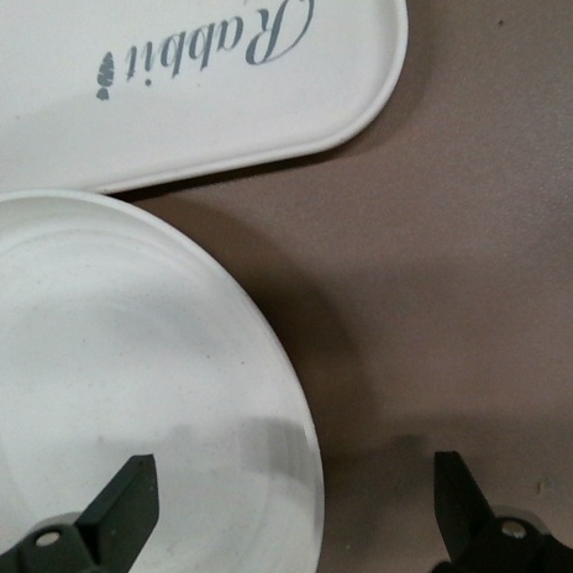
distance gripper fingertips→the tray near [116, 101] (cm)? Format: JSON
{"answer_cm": 15}
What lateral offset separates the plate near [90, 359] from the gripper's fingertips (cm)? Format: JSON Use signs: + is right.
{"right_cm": -8}
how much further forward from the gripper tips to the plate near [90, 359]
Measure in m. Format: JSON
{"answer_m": 0.03}
